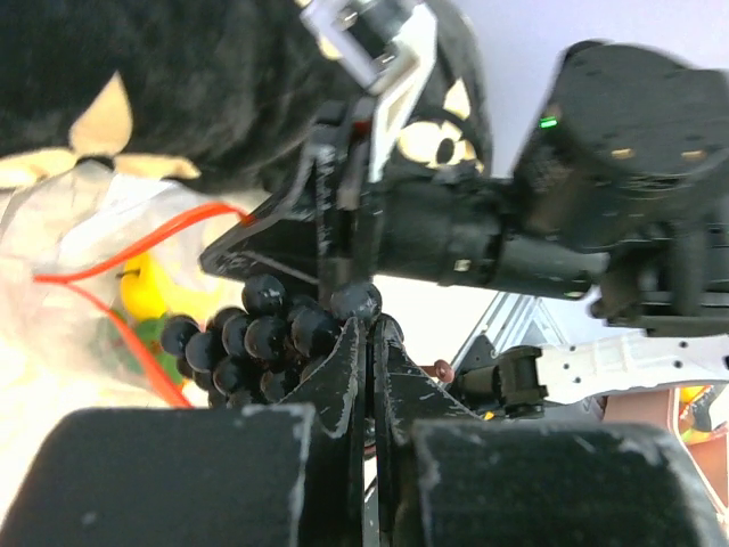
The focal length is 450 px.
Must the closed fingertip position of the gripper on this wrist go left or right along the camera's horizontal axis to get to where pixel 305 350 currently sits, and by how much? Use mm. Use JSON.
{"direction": "left", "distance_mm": 22}

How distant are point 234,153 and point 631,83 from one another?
1.163 feet

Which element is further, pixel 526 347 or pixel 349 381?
pixel 526 347

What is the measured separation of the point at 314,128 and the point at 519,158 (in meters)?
0.09

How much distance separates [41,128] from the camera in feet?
1.02

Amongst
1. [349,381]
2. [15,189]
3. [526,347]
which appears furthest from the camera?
[526,347]

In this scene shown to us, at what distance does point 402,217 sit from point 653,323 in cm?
12.6

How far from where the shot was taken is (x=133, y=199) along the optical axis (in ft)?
1.35

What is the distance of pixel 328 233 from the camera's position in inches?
8.11

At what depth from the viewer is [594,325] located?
838mm

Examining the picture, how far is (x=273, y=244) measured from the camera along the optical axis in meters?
0.23

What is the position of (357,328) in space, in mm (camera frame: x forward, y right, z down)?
(135, -4, 16)

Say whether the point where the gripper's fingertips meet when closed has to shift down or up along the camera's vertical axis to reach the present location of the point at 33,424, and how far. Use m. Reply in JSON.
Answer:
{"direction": "down", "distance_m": 0.094}

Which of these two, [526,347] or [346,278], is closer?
[346,278]

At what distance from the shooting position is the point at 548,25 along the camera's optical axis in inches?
25.06

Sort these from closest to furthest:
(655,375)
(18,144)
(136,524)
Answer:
(136,524) < (18,144) < (655,375)

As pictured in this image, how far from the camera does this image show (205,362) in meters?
0.17

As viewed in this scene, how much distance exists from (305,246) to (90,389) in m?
0.26

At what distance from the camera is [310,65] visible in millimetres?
386

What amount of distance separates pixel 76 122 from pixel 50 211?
0.10 metres

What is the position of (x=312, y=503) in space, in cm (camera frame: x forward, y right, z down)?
(4.1, -0.5, 2.1)

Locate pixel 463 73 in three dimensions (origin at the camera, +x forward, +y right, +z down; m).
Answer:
(0.521, 0.109, -0.236)

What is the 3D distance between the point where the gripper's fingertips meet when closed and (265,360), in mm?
42

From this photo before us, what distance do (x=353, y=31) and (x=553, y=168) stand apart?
0.275 ft

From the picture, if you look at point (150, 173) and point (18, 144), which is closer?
point (18, 144)

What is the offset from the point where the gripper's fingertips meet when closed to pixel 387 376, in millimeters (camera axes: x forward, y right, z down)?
(-53, 3, 3)

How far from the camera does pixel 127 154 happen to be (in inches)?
14.63
